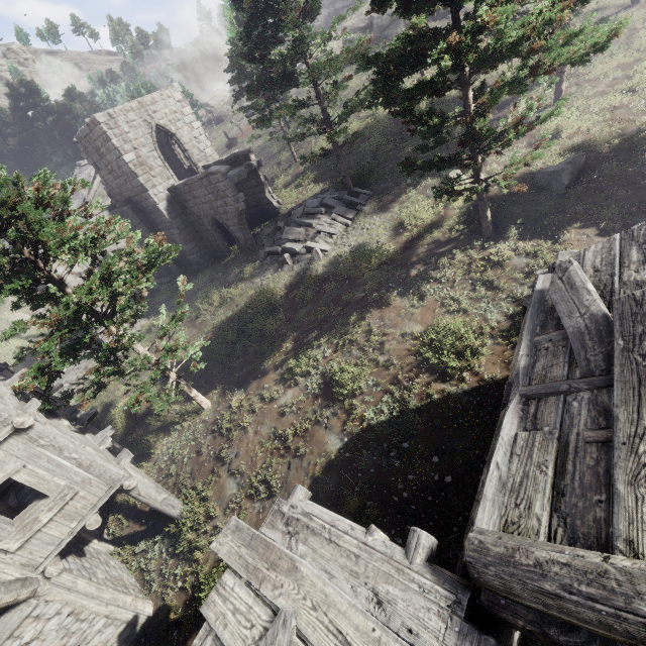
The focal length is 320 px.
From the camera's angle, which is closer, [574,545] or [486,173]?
[574,545]

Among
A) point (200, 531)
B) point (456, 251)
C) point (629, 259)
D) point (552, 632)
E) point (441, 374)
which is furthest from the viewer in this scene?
point (456, 251)

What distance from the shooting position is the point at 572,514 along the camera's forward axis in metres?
2.65

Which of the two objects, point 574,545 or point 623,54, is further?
point 623,54

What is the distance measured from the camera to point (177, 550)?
9227 millimetres

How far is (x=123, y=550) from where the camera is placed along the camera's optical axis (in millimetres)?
10125

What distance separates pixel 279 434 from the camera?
32.8 ft

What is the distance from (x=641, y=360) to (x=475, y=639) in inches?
107

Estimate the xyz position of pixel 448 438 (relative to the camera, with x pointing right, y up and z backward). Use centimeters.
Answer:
(294, -270, -756)

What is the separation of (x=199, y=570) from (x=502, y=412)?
905cm

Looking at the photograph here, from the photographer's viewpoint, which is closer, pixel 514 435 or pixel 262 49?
pixel 514 435

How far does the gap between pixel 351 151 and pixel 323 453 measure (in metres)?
20.9

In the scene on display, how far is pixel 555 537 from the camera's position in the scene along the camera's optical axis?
2627mm

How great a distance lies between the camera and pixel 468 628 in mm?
2553

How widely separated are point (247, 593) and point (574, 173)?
15.3 m

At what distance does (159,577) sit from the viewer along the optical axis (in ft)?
30.0

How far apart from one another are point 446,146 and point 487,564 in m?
19.2

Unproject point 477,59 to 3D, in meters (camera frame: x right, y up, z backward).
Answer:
(3.47, 5.91, -7.23)

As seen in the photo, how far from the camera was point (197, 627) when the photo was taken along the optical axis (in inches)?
305

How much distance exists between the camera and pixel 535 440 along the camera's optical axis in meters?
3.27

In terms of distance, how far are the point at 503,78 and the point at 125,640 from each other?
1776 cm

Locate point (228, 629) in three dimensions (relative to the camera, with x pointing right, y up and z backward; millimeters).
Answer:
(-1024, -3325, -3506)

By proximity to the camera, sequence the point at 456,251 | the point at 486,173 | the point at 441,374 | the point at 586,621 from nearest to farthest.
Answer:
the point at 586,621 → the point at 441,374 → the point at 456,251 → the point at 486,173
